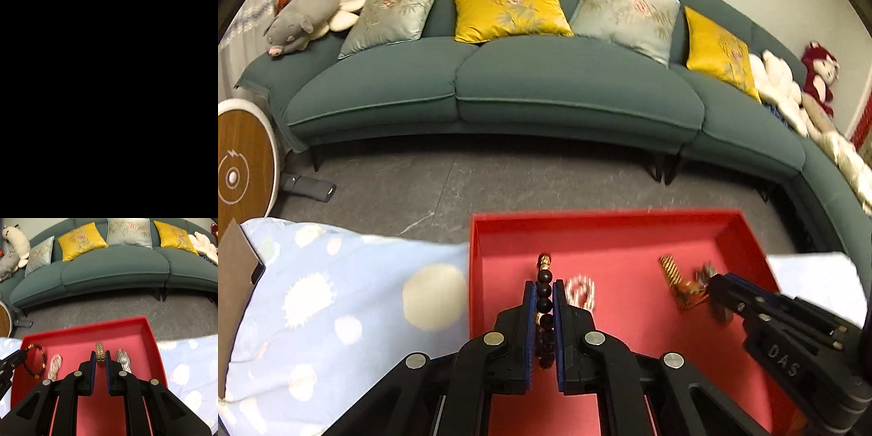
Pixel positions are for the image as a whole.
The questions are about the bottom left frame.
Operator: For this photo, is the silver watch @ (123, 360) or the point at (72, 262) closer to the camera?
Robot: silver watch @ (123, 360)
Operator: How far off is the red tray @ (83, 327) from whoever took this picture? I need it in cm. Roughly is fine. Leave out the unit.
Robot: 16
Operator: which one is more distant the point at (106, 300) or the point at (166, 328)
Robot: point at (106, 300)
Operator: how far away is the silver watch @ (123, 360) from the red tray @ (83, 327)
I need it in cm. Roughly is fine. Leave out the unit.
Robot: 8
Operator: In this picture, how far from the camera is the point at (53, 257)? I need it in cm. Roughly is fine. Leave out the unit.
Robot: 79
Operator: The point at (72, 262) and the point at (88, 391): distance? I need it in cm. Roughly is fine. Leave out the unit.
Robot: 81
Operator: Depth to the point at (88, 391), please. I need it in cm. Roughly is fine. Leave out the unit.
Robot: 6
Operator: Along the viewing direction, how far away is the point at (134, 329)? I need it in cm. Roughly is fine. Leave out the unit.
Robot: 17
